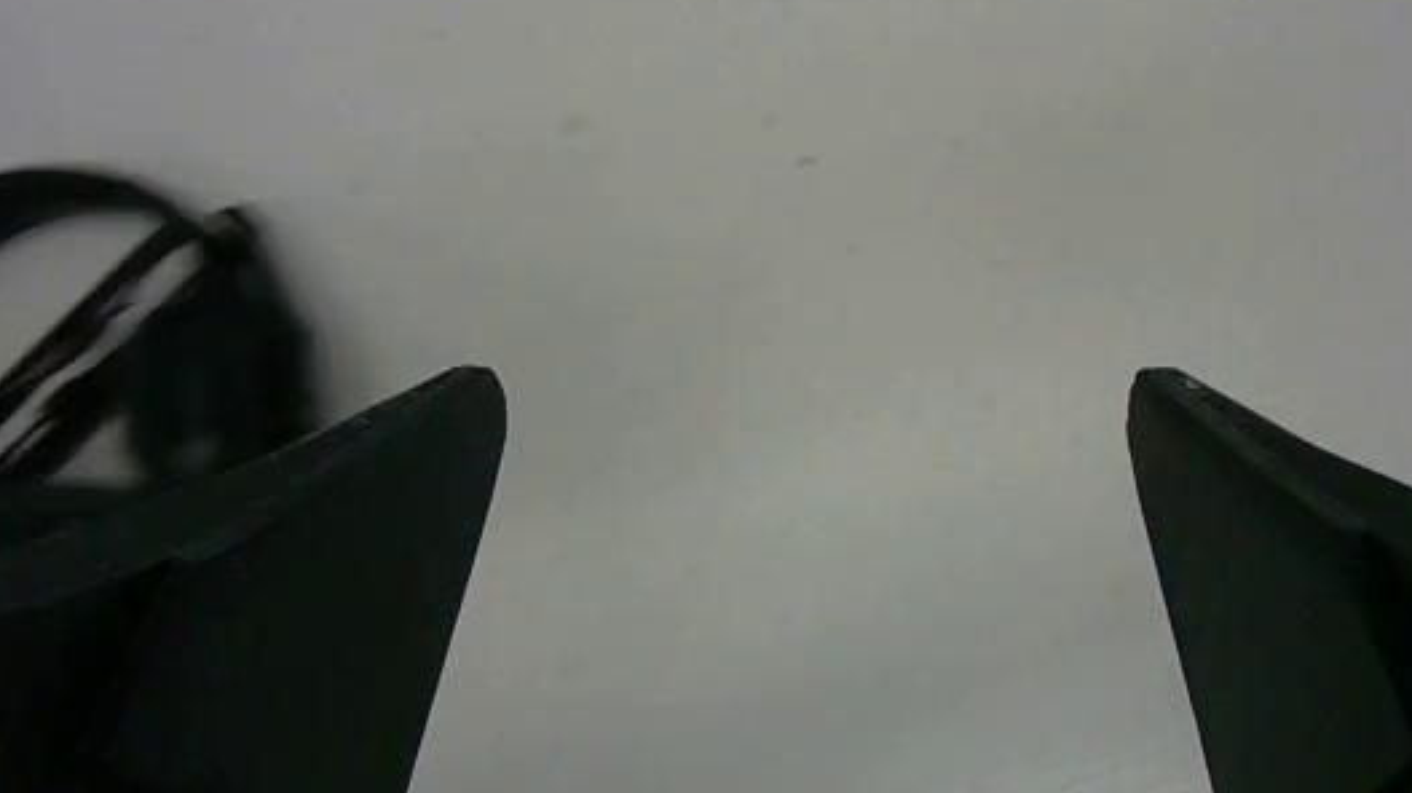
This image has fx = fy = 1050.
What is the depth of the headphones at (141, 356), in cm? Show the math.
Actual span ≈ 10.7 cm
Edge pixels: (22, 356), (309, 356)
Span in pixels = 309 − 22 = 287 px
Depth = focal length × actual span ÷ span in pixels = 1050 × 10.7 ÷ 287 = 39.1 cm
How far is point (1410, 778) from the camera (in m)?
0.07
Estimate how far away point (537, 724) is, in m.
0.40
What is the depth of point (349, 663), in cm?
10.5
